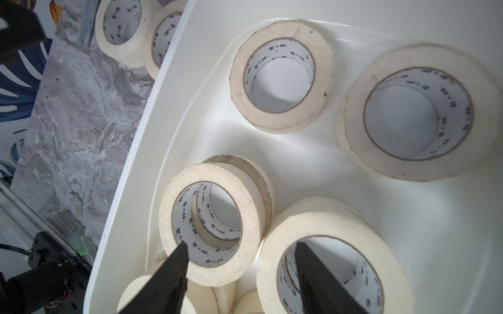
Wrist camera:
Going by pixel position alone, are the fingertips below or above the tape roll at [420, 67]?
below
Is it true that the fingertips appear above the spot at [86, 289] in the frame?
yes
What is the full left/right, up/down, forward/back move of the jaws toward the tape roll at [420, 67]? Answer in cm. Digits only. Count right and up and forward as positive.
16.4, 8.2, 12.0
